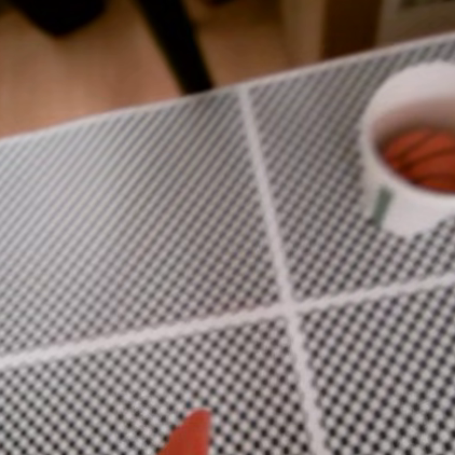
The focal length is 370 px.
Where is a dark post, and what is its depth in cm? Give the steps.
Pixel: (168, 29)
Opposite edges: (155, 38), (190, 21)
Apparent span = √((190 − 155)² + (38 − 21)²) = 39 px
Actual span ≈ 3.1 cm
Depth = focal length × actual span / apparent span = 370 × 3.1 / 39 = 29.4 cm
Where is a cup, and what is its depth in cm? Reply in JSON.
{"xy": [416, 207], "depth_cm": 23.7}
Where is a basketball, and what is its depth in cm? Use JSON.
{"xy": [432, 160], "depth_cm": 26.3}
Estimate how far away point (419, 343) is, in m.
0.272
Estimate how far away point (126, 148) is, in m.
0.339
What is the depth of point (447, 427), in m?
0.255
